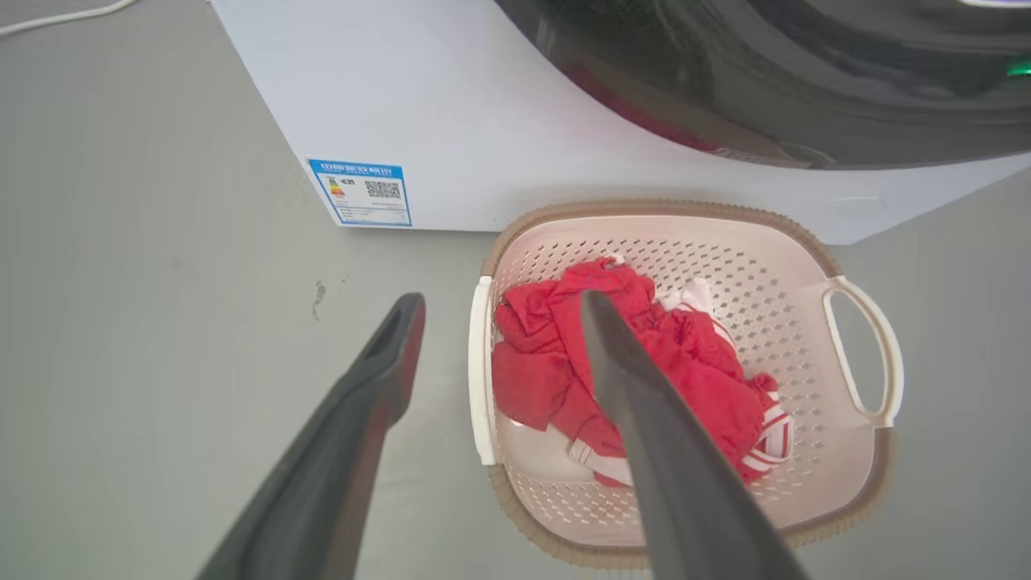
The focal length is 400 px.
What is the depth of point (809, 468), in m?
0.309
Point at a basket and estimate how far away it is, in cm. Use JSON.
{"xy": [739, 246], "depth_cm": 36.7}
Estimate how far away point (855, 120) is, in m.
0.207
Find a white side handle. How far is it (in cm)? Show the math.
Pixel: (481, 387)
Edges: (478, 282), (484, 464)
Size in pixels = sqrt((484 - 478)^2 + (464 - 282)^2) = 182 px
True size ≈ 11.2 cm
Depth = focal length * true size / size in pixels = 400 * 11.2 / 182 = 24.6 cm
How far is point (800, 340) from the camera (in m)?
0.349
